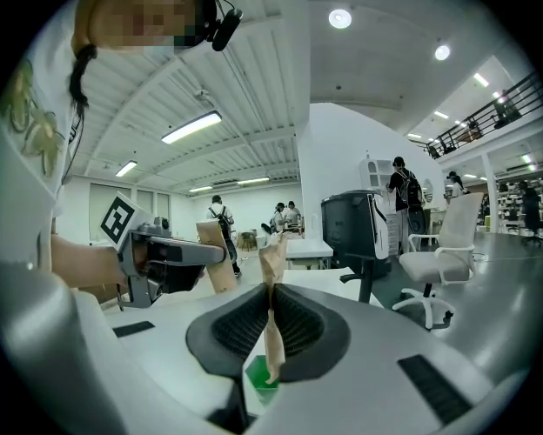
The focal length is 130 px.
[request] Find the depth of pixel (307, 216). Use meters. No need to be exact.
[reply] 1.96 meters
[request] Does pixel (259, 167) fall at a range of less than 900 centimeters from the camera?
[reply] yes
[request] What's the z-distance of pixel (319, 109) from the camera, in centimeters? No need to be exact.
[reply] 278 centimeters
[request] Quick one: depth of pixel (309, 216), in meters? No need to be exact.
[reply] 1.95 meters
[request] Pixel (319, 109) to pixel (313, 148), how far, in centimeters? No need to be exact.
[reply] 204 centimeters
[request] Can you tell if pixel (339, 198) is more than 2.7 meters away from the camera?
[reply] no
